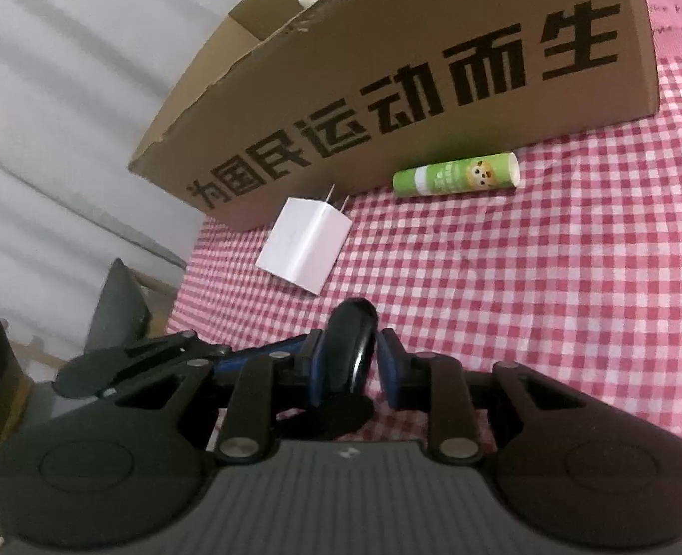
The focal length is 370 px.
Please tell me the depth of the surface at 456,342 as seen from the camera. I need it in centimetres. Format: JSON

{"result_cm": 15}

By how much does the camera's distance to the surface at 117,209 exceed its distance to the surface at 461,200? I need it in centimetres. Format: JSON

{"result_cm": 90}

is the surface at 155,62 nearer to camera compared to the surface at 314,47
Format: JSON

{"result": false}

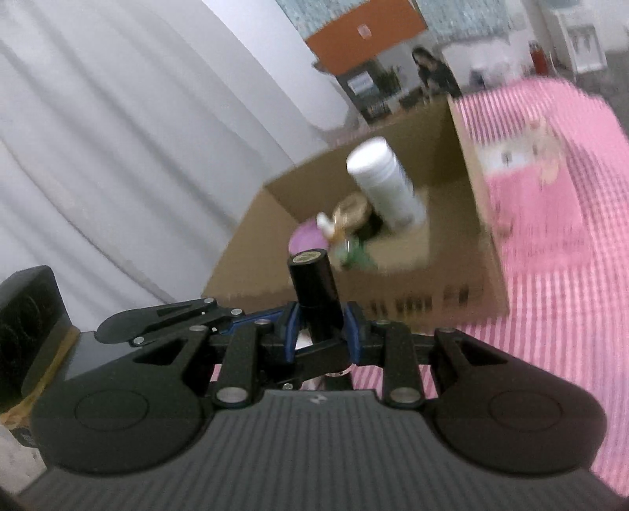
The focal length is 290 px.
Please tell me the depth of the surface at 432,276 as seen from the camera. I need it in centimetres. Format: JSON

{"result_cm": 18}

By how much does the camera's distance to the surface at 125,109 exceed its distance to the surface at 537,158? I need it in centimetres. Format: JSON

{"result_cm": 76}

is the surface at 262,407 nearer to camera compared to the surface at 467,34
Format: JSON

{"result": true}

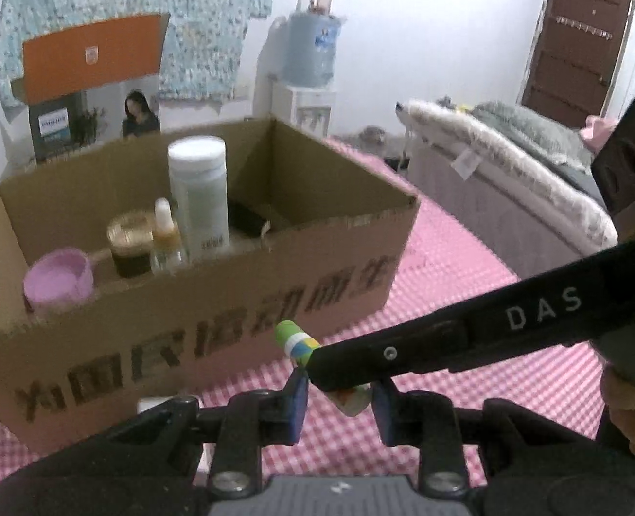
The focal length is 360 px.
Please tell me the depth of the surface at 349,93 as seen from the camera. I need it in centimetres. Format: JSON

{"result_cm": 215}

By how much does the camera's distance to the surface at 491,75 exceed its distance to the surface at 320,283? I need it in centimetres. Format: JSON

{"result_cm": 225}

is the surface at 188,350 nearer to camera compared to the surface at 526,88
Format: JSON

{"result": true}

